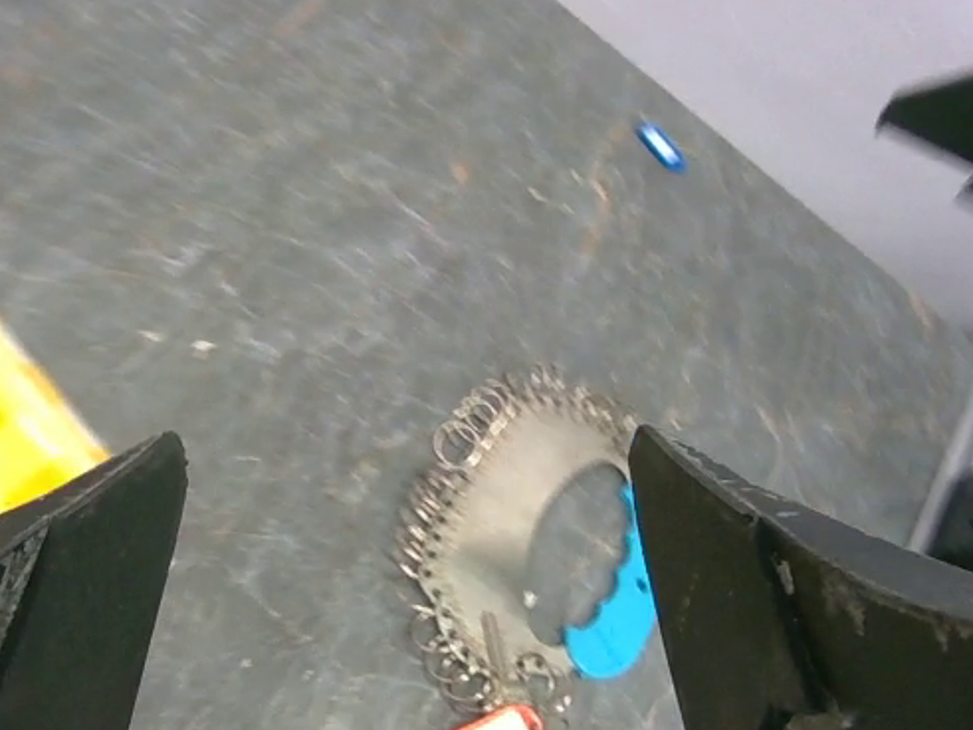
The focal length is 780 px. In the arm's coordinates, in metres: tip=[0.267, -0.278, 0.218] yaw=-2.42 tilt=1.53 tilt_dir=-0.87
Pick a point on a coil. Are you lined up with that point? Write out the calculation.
Coil: pixel (458, 445)
Spot straight below the gripper: (254, 701)
Gap right in the picture: about 0.091 m
Gap up in the picture: about 0.132 m
Picture right, in the arm's axes = (cos(yaw), sin(yaw)) = (cos(-2.42), sin(-2.42)) = (-0.751, -0.661)
Picture up, in the arm's axes = (-sin(yaw), cos(yaw)) = (0.661, -0.751)
Move = gap right * picture right + gap up * picture up = 0.091 * (-0.751, -0.661) + 0.132 * (0.661, -0.751) = (0.019, -0.159) m
New position = tip + move = (0.267, -0.278) + (0.019, -0.159) = (0.286, -0.437) m
Length of the move = sqrt(0.019^2 + (-0.159)^2) = 0.160 m
Lined up (within 0.02 m)? 0.160 >= 0.02, so no
